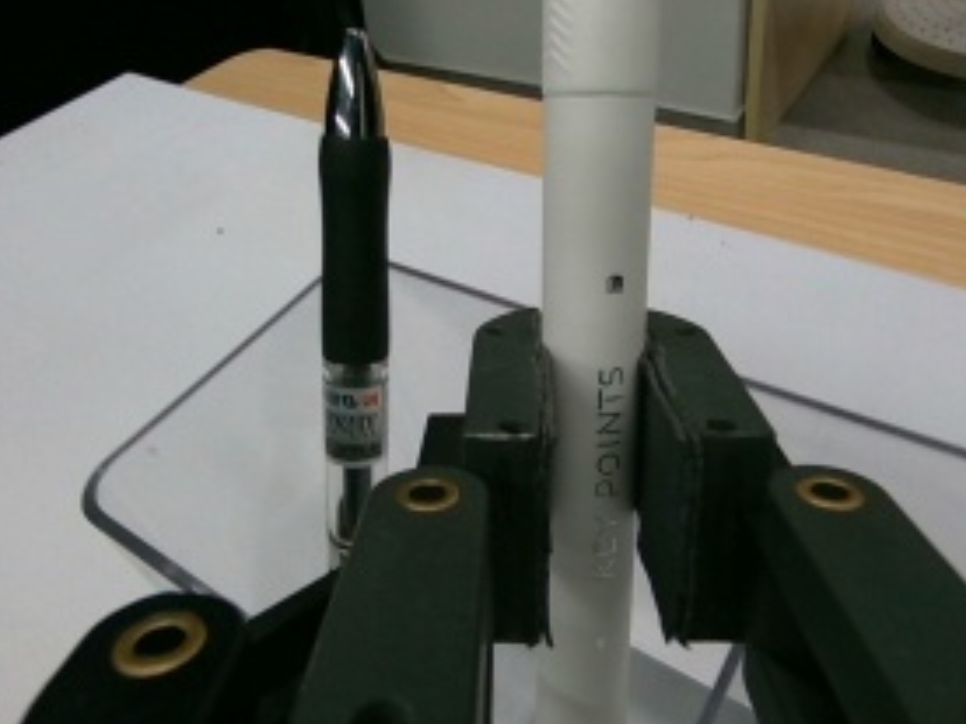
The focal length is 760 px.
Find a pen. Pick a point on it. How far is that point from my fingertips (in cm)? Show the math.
Where the fingertips would meet: at (580, 369), depth ≈ 11.2 cm
Pen: at (355, 141), depth ≈ 11.9 cm
Ahead = object depth - fingertip depth = 11.9 - 11.2 = 0.7 cm
Right of the fingertips ≈ -3.5 cm
Down from the fingertips ≈ -3.5 cm
Distance = √(ahead² + right² + down²) = √(0.7² + (-3.5)² + (-3.5)²) = 5.0 cm
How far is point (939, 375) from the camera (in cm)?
23.0
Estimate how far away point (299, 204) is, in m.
0.352
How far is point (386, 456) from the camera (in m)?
0.140
